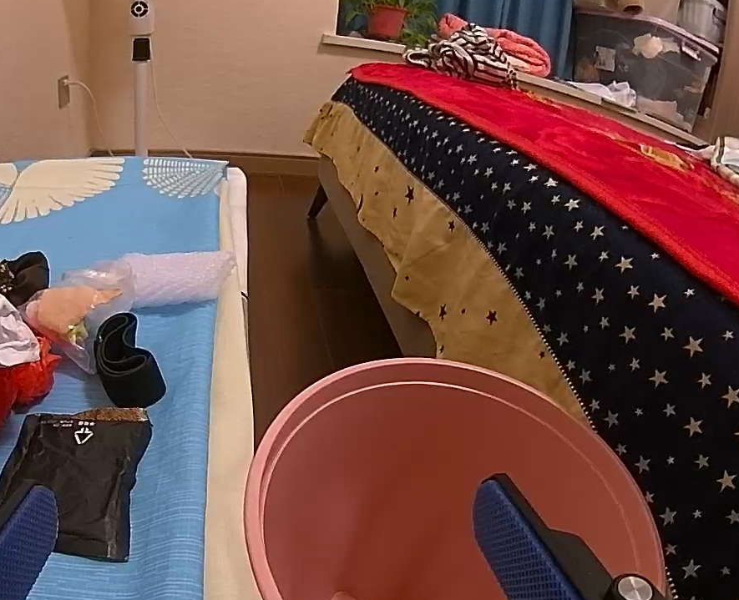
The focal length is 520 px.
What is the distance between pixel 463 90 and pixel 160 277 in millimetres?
616

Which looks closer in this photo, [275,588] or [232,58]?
[275,588]

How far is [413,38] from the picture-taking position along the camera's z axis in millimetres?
1749

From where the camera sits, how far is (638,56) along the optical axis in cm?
187.4

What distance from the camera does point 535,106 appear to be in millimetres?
791

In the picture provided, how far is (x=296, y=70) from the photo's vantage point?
1.529 m

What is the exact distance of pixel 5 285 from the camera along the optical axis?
262 millimetres

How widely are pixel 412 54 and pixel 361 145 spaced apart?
0.279 metres

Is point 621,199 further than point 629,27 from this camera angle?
No

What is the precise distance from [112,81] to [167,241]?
1313 millimetres

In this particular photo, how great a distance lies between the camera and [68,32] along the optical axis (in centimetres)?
110.6

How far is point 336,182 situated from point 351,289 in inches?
9.56

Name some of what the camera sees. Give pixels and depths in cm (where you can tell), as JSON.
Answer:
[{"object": "round pink plastic bin", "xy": [430, 463], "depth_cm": 36.5}, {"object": "flat black plastic pouch", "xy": [73, 481], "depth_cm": 18.9}, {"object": "star-patterned navy bedspread", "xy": [680, 363], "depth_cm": 26.8}, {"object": "black elastic band", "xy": [132, 373]}]

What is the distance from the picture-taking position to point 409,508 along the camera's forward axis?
38.3 centimetres

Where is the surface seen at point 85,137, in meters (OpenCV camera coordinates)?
(-0.861, -0.537, 1.380)

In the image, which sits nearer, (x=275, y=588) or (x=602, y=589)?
(x=602, y=589)

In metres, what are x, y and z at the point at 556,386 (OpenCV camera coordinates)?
(0.146, 0.063, 0.374)

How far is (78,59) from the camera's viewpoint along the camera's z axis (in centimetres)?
121.1
